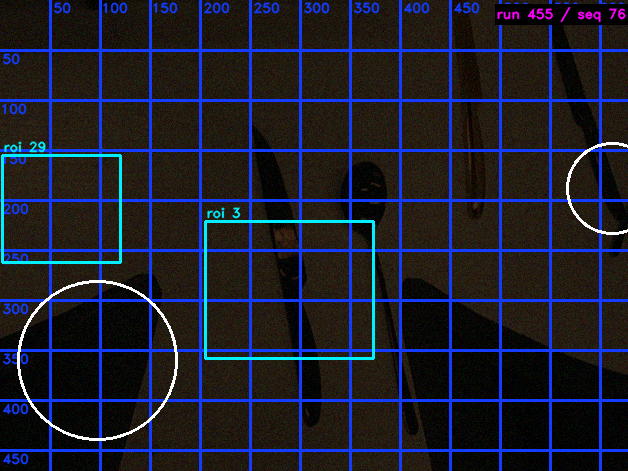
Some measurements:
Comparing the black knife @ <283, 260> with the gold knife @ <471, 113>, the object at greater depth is the gold knife.
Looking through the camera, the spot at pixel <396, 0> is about 39 centimetres away.
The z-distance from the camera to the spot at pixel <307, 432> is 34 centimetres.
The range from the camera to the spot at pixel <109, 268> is 30 centimetres.
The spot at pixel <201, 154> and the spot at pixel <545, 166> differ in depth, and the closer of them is the spot at pixel <201, 154>.
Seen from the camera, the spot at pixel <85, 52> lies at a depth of 31 centimetres.
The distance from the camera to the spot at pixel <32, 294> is 29 centimetres.
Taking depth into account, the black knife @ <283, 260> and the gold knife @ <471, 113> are 21 centimetres apart.
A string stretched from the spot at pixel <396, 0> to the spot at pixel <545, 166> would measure 20 centimetres.
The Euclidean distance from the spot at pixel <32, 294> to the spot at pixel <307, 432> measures 20 centimetres.
